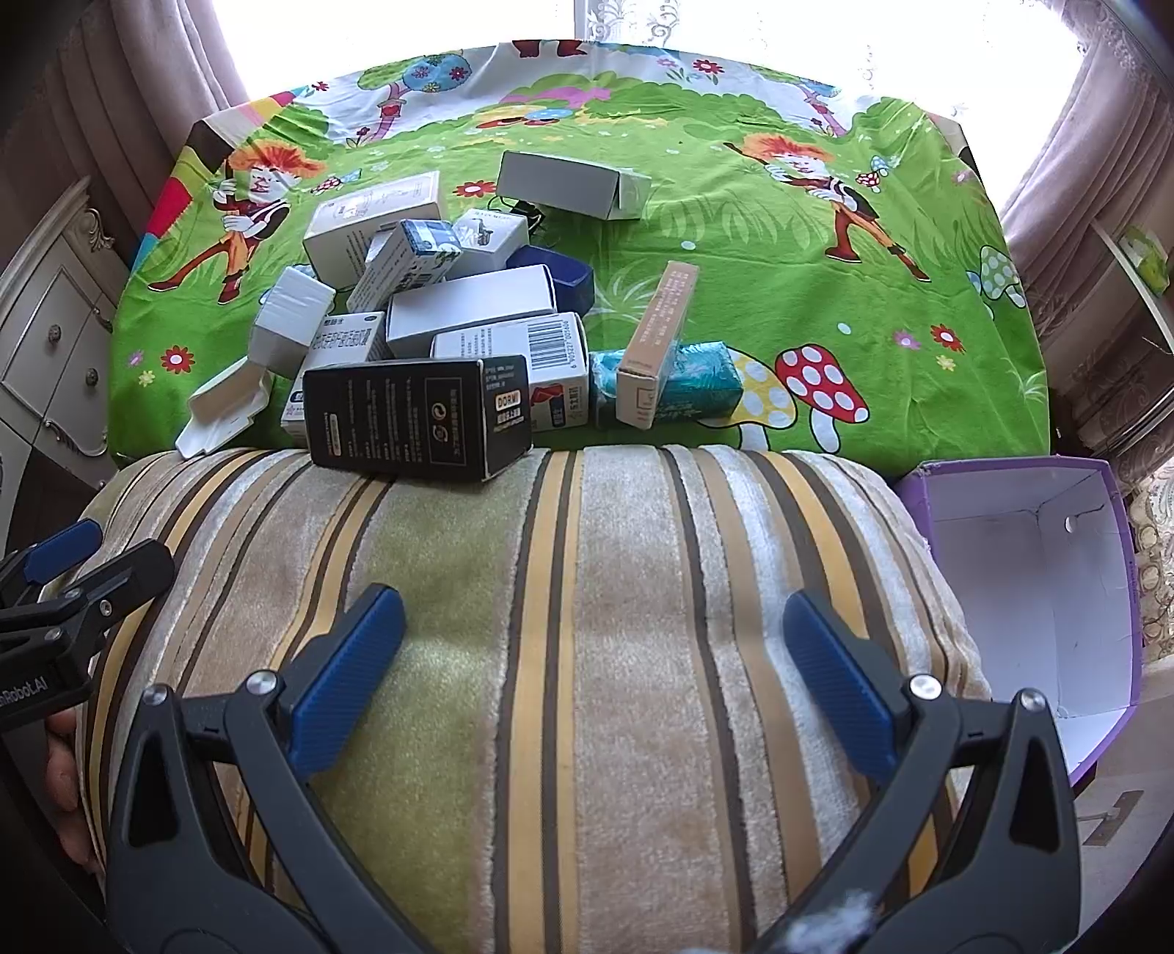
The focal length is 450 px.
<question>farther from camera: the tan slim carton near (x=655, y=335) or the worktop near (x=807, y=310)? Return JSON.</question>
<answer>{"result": "worktop"}</answer>
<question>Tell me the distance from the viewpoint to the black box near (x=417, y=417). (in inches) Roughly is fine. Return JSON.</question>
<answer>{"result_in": 5}</answer>
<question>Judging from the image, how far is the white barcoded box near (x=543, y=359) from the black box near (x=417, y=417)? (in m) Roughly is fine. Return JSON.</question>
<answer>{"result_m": 0.07}</answer>
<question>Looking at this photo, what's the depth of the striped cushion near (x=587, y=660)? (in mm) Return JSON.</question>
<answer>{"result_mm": 94}</answer>
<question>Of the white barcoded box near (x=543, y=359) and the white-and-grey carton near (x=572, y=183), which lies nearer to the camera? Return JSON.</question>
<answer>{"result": "white barcoded box"}</answer>
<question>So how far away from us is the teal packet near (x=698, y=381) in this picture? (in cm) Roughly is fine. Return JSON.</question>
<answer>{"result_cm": 20}</answer>
